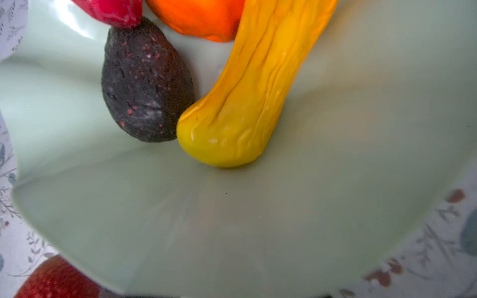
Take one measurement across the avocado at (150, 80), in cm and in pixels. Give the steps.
Physical span ≈ 4.8 cm
Opposite edges: (103, 96), (187, 68)
Apparent span = √((187 − 103)² + (96 − 68)²) = 89 px
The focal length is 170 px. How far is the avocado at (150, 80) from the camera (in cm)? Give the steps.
Depth = focal length × physical span / apparent span = 170 × 4.8 / 89 = 9.2 cm
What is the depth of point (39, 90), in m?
0.099
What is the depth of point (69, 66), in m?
0.111
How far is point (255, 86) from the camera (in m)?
0.074
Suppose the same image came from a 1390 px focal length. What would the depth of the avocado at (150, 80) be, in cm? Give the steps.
Depth = focal length × physical span / apparent span = 1390 × 4.8 / 89 = 75.0 cm
